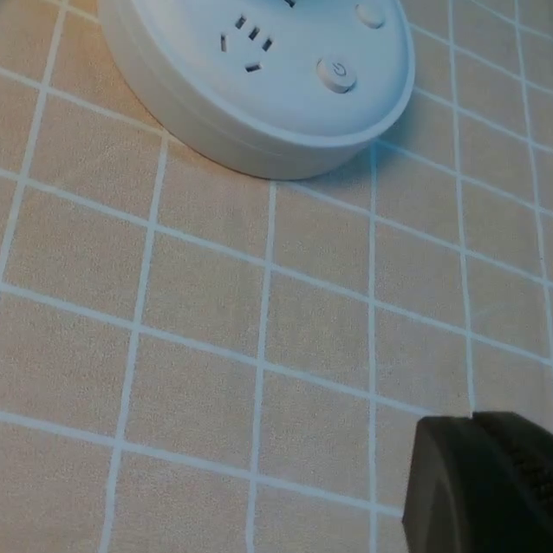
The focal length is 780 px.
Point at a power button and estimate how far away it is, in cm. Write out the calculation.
Position in the image: (335, 67)
Endpoints: (322, 58), (351, 87)
Apparent size = √((351 − 322)² + (87 − 58)²) = 41 px
Real size ≈ 1.5 cm
Distance = focal length × real size ÷ apparent size = 780 × 1.5 ÷ 41 = 28.5 cm
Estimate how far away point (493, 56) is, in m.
0.402
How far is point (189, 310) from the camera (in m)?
0.266
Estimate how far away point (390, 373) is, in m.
0.296
